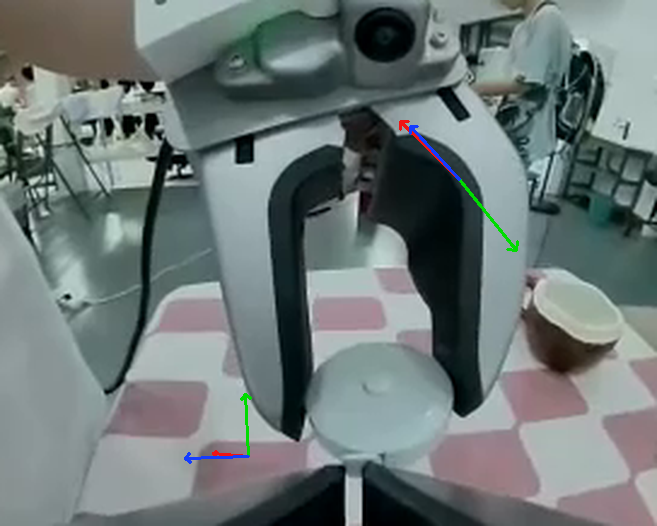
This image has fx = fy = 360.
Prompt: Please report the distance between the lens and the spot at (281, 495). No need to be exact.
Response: 3 inches.

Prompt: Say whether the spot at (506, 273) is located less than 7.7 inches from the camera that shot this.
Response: Yep.

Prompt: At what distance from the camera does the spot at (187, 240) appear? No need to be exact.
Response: 94 inches.

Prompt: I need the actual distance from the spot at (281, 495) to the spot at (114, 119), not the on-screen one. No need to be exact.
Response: 150 inches.

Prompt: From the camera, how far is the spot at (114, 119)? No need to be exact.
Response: 120 inches.

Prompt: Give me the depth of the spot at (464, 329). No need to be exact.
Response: 5 inches.

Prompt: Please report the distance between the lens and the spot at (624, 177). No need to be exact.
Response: 103 inches.

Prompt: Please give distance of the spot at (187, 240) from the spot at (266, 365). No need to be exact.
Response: 97 inches.

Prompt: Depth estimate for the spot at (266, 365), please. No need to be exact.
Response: 5 inches.

